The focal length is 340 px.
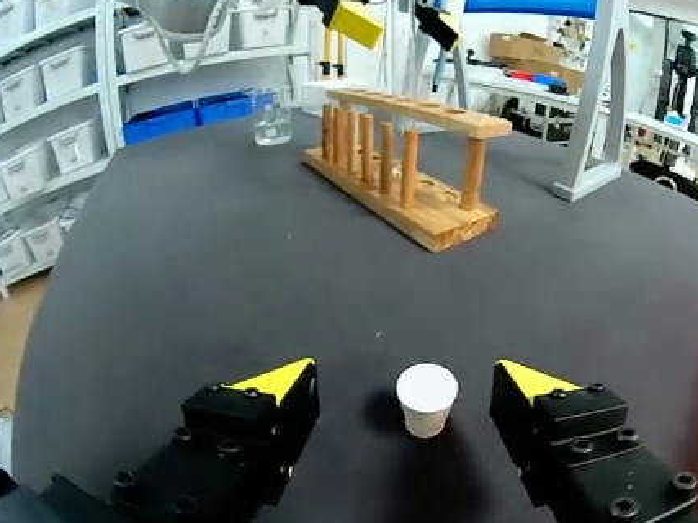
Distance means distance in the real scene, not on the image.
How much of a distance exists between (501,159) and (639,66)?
5.98 metres

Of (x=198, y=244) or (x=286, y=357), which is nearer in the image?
(x=286, y=357)

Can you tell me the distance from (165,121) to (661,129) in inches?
97.70

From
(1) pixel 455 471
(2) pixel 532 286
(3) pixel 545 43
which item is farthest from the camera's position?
(3) pixel 545 43

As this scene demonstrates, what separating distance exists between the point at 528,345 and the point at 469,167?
0.444 ft

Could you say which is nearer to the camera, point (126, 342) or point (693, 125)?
point (126, 342)

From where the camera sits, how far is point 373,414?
0.13 m

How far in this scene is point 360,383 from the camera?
0.473 ft

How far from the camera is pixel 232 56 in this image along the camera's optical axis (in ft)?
4.95

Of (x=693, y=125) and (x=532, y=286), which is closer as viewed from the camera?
(x=532, y=286)

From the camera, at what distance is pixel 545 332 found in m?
0.15

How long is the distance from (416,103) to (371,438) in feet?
0.80

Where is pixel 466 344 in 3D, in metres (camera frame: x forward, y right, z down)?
(0.156, 0.056, 0.040)

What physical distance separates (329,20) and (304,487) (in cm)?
27.9

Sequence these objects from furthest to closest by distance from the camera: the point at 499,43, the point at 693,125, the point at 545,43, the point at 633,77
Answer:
the point at 633,77, the point at 545,43, the point at 499,43, the point at 693,125

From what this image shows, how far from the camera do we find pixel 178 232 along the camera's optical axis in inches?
10.74

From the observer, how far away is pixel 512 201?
290 mm

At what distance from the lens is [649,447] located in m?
0.09

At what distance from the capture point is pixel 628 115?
1.26m

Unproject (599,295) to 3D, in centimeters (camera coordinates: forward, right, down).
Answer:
(17.3, 15.3, 2.3)

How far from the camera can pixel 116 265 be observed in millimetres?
234

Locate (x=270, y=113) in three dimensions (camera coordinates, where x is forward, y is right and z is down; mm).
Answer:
(460, -120, -210)

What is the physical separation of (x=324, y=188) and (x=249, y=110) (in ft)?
5.32
